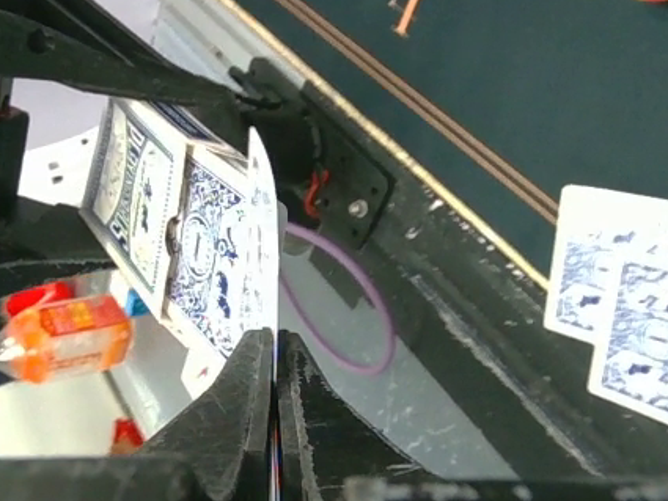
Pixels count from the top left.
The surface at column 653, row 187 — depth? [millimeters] 368 mm
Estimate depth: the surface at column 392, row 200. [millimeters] 511 mm
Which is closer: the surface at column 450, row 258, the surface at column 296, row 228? the surface at column 450, row 258
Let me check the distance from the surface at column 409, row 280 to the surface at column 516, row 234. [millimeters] 96 mm
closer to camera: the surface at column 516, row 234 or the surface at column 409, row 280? the surface at column 516, row 234
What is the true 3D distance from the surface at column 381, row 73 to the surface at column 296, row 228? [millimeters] 149 mm
